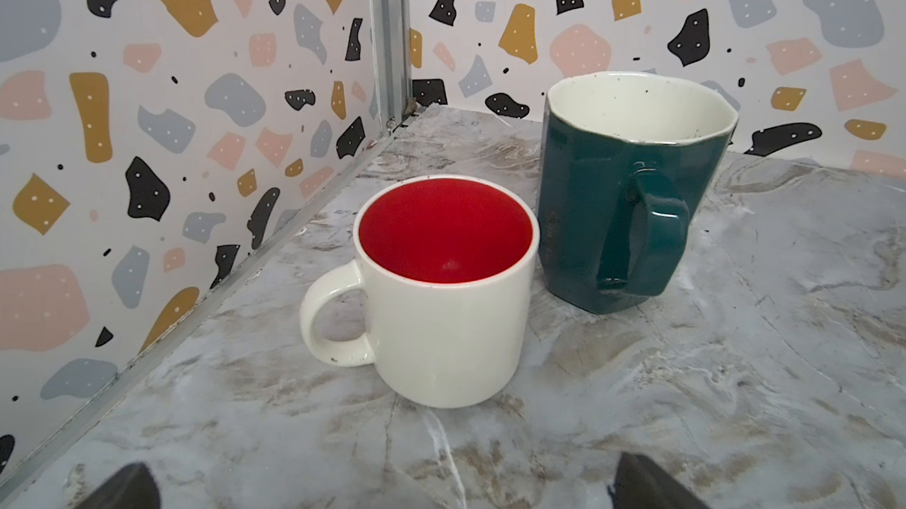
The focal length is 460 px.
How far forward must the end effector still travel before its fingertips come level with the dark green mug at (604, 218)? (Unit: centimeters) 13.6 centimeters
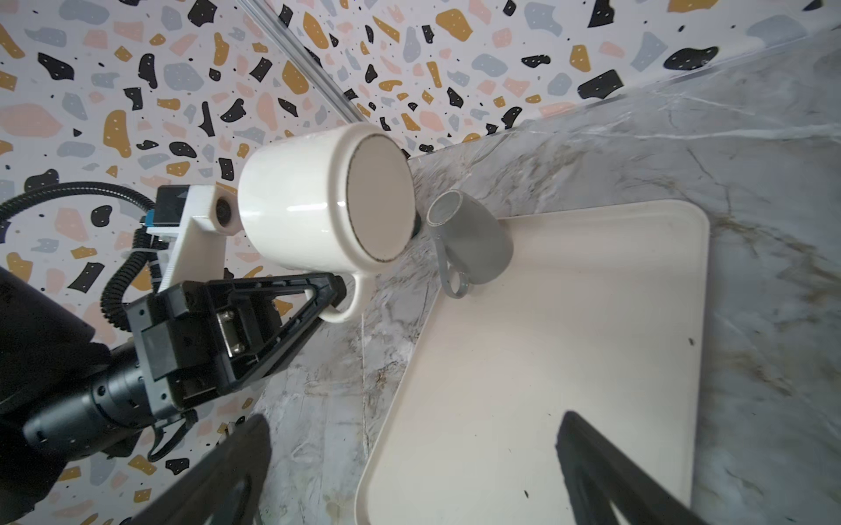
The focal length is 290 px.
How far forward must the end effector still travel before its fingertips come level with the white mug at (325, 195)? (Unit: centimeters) 7.7 centimeters
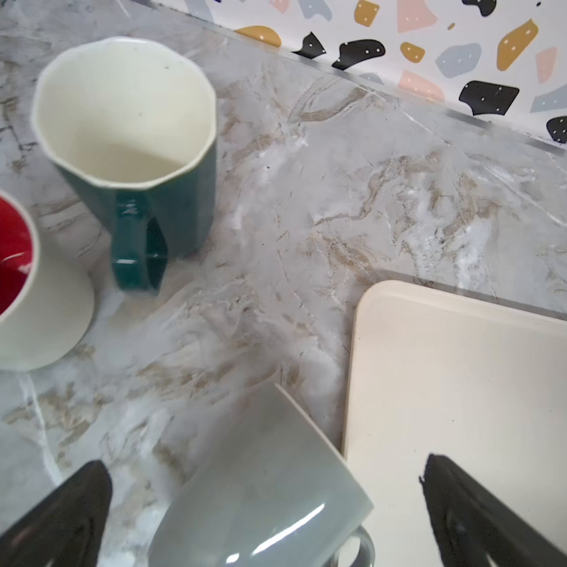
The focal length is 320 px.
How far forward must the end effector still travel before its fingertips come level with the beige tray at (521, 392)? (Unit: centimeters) 13.1 centimeters
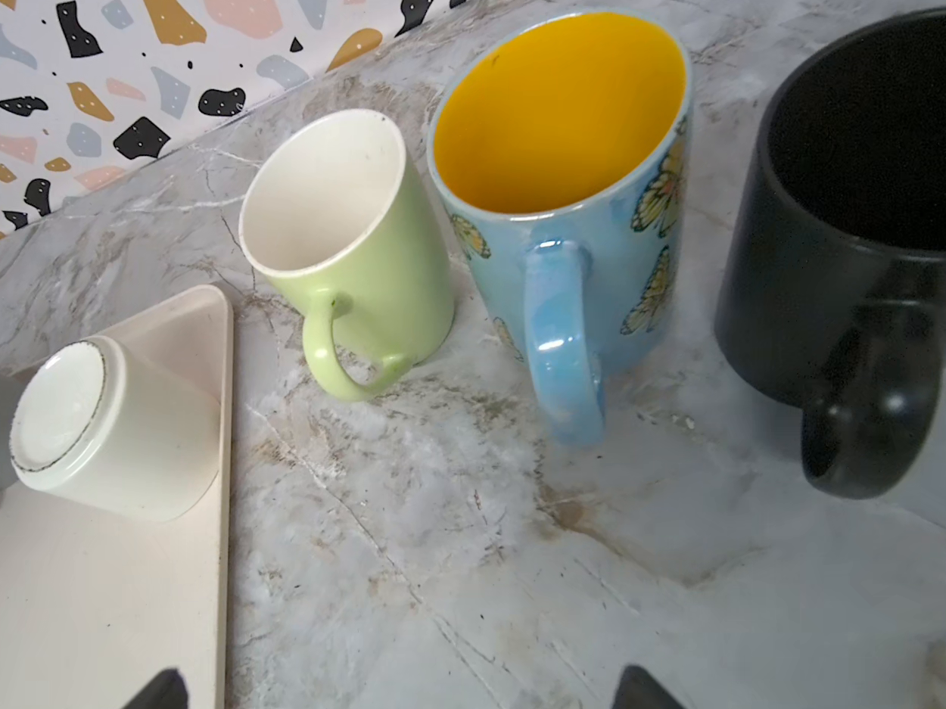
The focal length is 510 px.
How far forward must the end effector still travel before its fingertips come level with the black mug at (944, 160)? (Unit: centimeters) 12.7 centimeters
